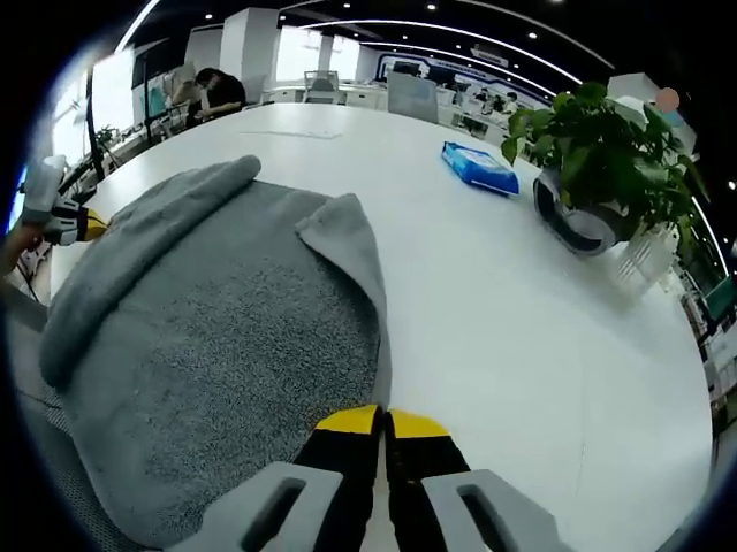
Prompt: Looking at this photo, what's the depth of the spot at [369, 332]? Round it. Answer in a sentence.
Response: Measured from the camera, the spot at [369, 332] is 5 inches away.

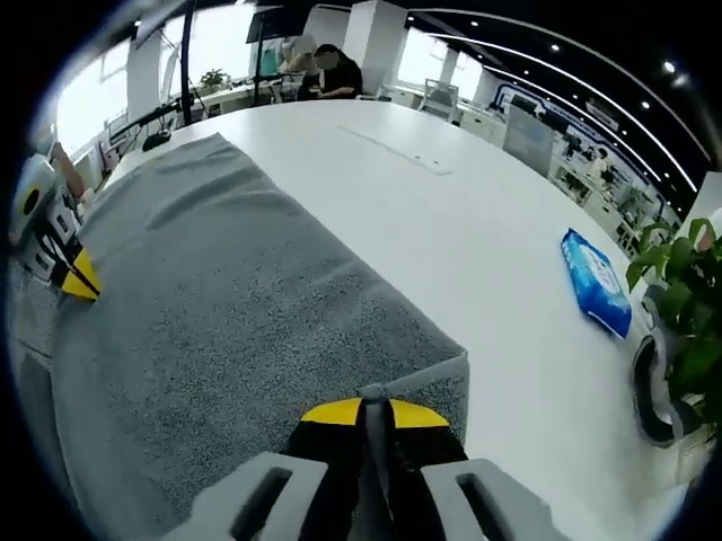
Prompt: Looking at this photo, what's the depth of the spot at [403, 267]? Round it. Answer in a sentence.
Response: Measured from the camera, the spot at [403, 267] is 7 inches away.

